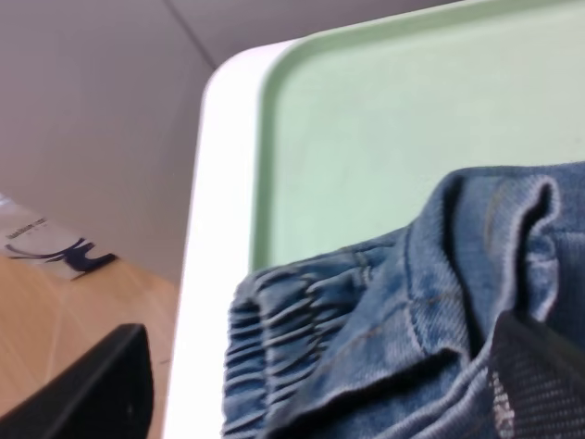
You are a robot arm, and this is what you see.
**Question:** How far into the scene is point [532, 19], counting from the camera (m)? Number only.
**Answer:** 0.259

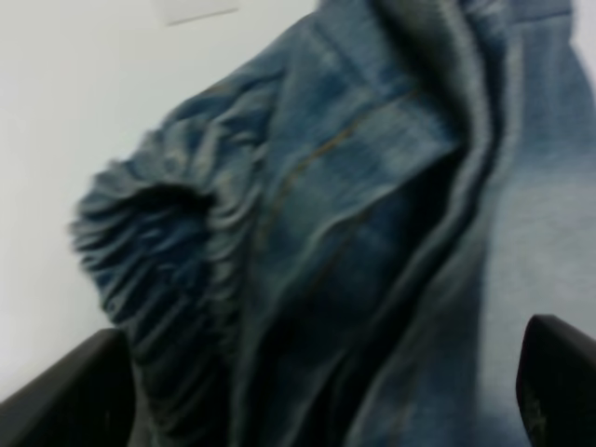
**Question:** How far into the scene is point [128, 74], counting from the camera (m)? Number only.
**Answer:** 0.152

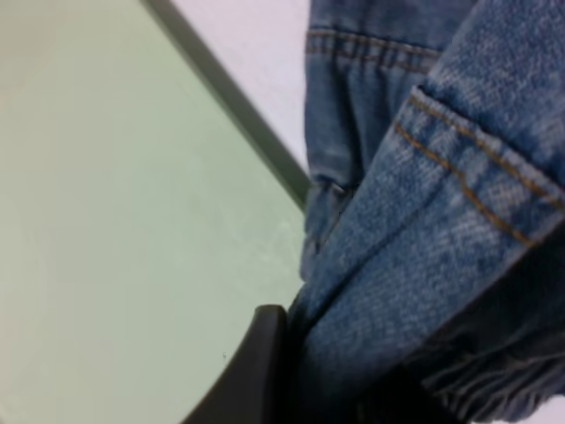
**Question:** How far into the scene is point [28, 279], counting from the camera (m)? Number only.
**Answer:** 0.302

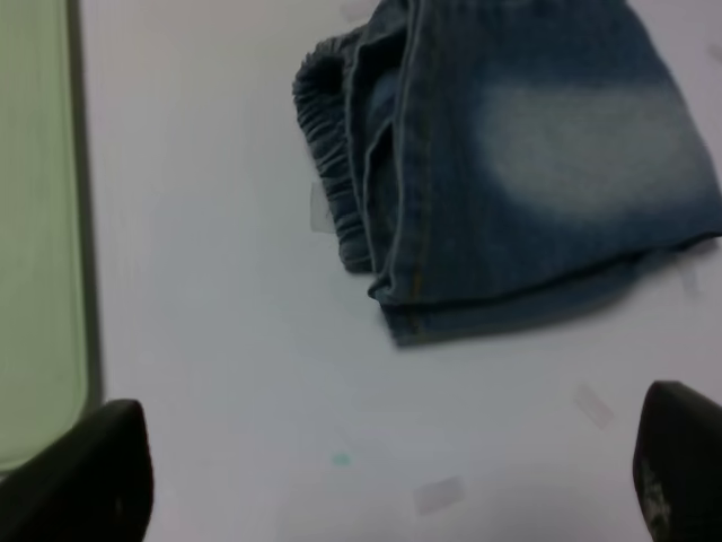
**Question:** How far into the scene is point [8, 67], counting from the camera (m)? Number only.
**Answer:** 0.340

